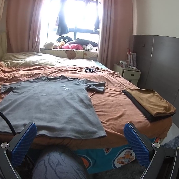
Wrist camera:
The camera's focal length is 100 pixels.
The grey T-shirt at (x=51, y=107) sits 46.8 centimetres from the camera.
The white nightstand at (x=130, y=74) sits 176.9 centimetres from the camera.
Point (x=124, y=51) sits 199.2 centimetres from the camera.
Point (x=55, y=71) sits 98.5 centimetres from the camera.
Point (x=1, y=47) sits 131.5 centimetres from the camera.
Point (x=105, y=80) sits 89.8 centimetres from the camera.
